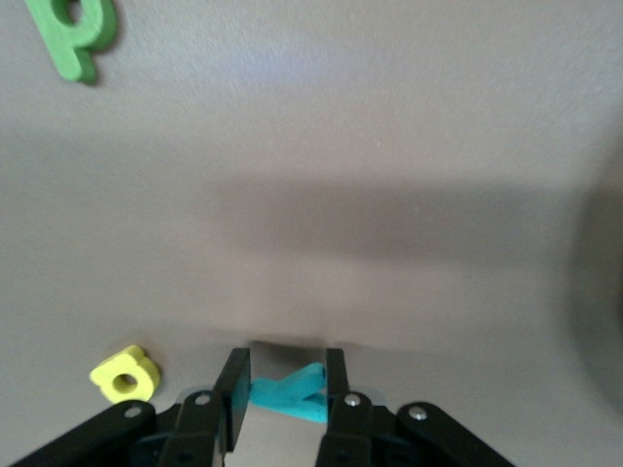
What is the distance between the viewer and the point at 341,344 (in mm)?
163

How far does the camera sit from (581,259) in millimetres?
148

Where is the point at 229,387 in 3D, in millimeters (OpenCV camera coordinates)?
(-29, 52, 128)

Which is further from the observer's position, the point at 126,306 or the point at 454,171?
the point at 126,306

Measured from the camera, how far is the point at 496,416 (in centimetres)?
17.0

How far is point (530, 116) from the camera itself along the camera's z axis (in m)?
0.135

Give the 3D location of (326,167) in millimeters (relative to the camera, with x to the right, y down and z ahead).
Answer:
(5, -25, 143)

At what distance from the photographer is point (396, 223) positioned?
147mm

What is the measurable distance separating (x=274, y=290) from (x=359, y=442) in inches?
2.99

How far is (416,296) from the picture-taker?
6.12 inches

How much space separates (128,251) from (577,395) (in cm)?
20.4

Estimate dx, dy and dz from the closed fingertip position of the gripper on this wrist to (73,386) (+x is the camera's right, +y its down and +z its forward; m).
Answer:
(-0.102, 0.012, 0.012)

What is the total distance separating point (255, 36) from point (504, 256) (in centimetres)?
12.5

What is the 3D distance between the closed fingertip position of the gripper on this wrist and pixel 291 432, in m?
0.036

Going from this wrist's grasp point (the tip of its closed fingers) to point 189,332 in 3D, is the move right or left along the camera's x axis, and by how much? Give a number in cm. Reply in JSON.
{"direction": "left", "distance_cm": 4.4}

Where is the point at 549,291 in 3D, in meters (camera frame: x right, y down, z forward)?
(0.096, 0.023, 0.152)

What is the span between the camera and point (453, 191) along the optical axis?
0.143 meters

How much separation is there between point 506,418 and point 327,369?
0.094 metres

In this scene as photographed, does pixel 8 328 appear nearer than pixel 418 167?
No

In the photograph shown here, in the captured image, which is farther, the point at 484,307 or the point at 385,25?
the point at 484,307

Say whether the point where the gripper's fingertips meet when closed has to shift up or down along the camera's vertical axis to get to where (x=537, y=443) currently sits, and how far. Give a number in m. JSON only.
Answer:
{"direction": "down", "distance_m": 0.037}

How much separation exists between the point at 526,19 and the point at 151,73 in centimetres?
13.2

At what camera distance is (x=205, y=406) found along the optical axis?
0.114 metres

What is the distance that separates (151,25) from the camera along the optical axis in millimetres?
132

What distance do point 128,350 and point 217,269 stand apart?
0.181 ft
